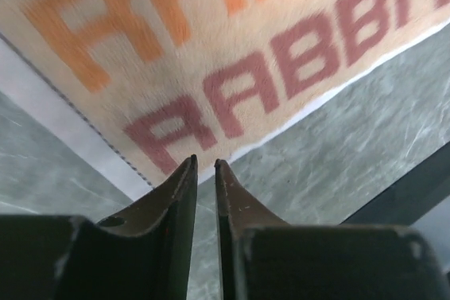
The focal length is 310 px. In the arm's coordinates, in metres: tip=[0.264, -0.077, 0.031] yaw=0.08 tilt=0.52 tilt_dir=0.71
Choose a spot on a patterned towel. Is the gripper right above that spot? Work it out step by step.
Patterned towel: pixel (190, 44)
Spot straight below the gripper: (189, 139)
Error right in the image ≈ 0.003 m
Error up in the image ≈ 0.052 m
Image right, in the arm's axes = (cos(yaw), sin(yaw)) = (cos(0.08), sin(0.08)) = (0.997, 0.080)
Image up, in the arm's axes = (-sin(yaw), cos(yaw)) = (-0.080, 0.997)
Move = error right × image right + error up × image up = 0.003 × (0.997, 0.080) + 0.052 × (-0.080, 0.997) = (-0.001, 0.052) m
Goal = tip + move = (0.264, -0.077) + (-0.001, 0.052) = (0.263, -0.025) m
Distance to move = √((-0.001)² + 0.052²) = 0.052 m
Lined up (within 0.02 m)? 0.052 ≥ 0.02, so no
